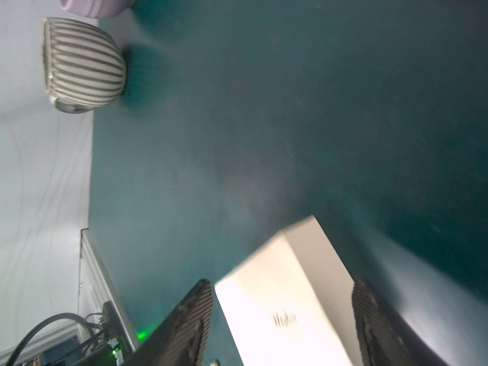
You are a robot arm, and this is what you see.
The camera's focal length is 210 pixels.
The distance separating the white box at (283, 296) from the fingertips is 14 millimeters.
